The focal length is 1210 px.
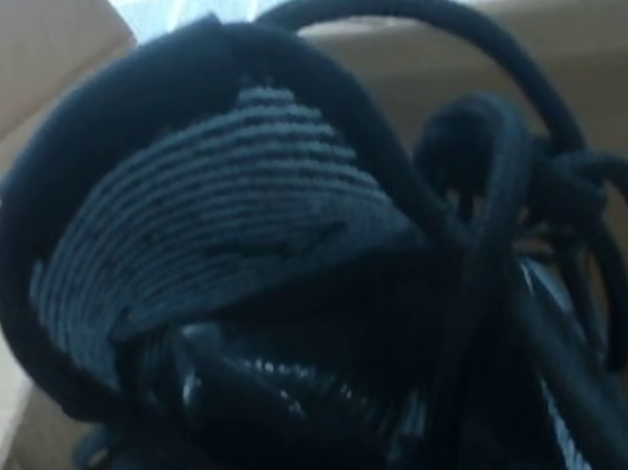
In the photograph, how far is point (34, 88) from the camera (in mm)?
333

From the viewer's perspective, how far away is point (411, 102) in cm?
31.8

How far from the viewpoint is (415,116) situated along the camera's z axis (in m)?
0.320

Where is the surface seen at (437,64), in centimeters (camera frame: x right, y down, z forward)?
(3.0, -4.1, 30.9)

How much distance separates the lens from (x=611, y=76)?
1.005 feet

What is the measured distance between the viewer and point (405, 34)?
0.304 m

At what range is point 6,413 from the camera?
22.7cm

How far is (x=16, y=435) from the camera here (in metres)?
0.225

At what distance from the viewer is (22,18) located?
322 mm

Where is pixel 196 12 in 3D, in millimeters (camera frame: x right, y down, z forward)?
(-57, -106, 590)

